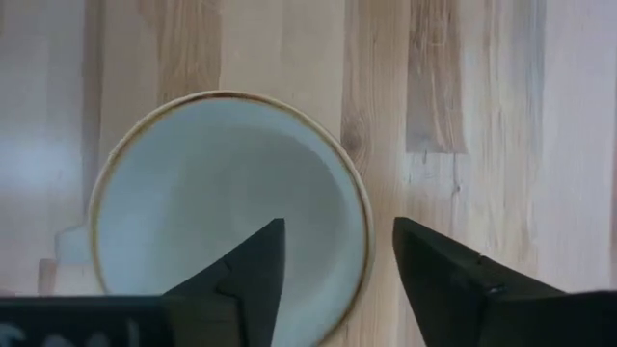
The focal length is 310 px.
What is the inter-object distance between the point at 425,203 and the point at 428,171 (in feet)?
0.073

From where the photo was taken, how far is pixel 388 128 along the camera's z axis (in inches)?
8.48

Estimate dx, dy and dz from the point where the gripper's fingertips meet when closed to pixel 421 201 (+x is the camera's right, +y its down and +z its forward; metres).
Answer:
(0.066, 0.000, 0.103)

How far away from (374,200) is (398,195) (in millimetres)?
17

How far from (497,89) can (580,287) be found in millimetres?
140

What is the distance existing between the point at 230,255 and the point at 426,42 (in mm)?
203

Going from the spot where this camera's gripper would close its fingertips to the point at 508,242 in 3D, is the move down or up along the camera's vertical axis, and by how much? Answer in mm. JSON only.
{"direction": "down", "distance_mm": 26}

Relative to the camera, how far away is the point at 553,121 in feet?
0.675

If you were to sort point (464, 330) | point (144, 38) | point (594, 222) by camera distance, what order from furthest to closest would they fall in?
point (144, 38)
point (594, 222)
point (464, 330)

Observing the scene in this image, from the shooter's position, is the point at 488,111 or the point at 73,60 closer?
the point at 488,111

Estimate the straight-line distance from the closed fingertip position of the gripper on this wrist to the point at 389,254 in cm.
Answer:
11.9

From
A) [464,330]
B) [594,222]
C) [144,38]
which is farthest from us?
[144,38]

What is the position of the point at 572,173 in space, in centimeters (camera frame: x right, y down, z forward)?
(17.3, -0.1, 20.4)

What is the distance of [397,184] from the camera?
21.4 cm

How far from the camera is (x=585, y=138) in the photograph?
20.4 cm

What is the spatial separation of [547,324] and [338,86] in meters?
0.193

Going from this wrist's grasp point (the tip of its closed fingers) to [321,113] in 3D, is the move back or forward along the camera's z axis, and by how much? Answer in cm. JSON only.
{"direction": "forward", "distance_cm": 11.1}

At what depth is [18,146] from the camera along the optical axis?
23.8 centimetres

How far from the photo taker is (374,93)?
0.217m

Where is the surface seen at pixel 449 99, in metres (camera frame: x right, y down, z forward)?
(0.095, -0.051, 0.212)

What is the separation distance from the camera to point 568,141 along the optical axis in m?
0.205

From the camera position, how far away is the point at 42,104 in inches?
9.33

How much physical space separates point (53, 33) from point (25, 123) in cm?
7.2

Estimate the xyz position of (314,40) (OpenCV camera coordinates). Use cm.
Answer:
(0.4, -9.5, 22.1)

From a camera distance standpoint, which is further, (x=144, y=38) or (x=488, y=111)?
(x=144, y=38)

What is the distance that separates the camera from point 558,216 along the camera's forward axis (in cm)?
20.4
